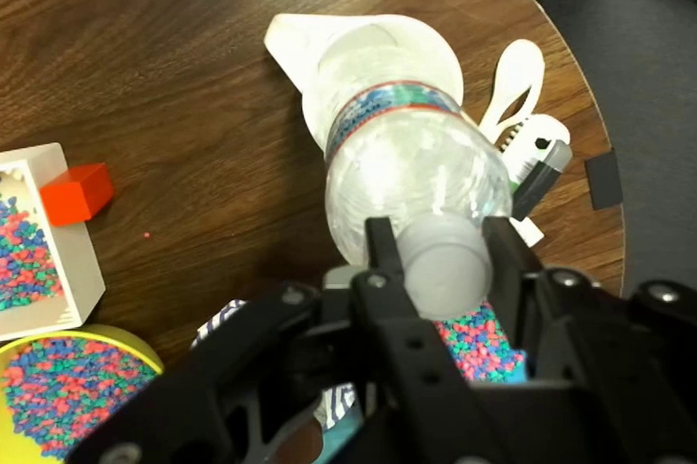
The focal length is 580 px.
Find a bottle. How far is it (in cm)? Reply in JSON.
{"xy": [417, 171], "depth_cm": 18.6}
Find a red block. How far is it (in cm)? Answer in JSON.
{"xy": [78, 192], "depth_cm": 41.1}
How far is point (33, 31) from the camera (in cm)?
43.5
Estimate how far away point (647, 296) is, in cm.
11.9
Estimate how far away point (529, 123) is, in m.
0.467
